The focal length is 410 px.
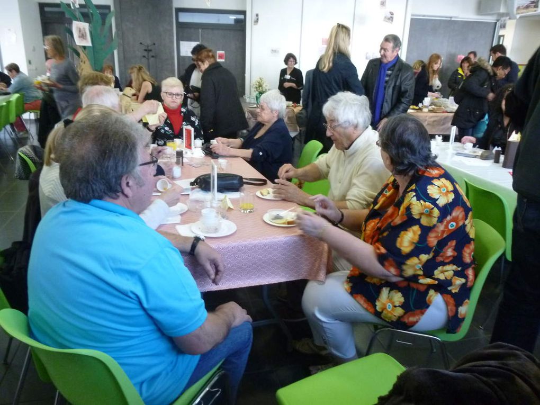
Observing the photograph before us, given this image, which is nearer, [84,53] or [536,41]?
[84,53]

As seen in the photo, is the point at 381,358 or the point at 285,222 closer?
the point at 381,358

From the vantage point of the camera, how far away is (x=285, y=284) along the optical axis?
2639mm

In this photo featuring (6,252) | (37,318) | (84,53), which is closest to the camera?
(37,318)

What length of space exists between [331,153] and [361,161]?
0.52 m

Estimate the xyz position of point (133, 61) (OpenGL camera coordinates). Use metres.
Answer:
(-2.82, 2.91, -8.46)

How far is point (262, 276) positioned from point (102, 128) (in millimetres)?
885

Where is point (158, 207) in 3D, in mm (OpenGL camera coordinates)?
(-441, -21, -1617)

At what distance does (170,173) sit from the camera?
243 cm

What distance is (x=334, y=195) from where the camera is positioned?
2252 mm

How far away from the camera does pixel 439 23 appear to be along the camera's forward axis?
8.88m

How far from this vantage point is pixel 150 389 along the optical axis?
1052 millimetres

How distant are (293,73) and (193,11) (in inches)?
107

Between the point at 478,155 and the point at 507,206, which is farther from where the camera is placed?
the point at 478,155

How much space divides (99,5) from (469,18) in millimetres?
7875

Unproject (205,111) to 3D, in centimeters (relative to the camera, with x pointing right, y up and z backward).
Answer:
(-63, 88, -397)

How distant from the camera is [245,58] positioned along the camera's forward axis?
8.48 metres

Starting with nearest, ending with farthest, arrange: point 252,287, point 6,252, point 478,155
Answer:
point 6,252, point 252,287, point 478,155

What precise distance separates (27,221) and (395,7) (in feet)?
27.7

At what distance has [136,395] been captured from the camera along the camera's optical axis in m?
0.90

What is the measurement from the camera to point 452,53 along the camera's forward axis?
9086 millimetres

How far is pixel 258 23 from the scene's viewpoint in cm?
808

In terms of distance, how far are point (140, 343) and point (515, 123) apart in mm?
1662
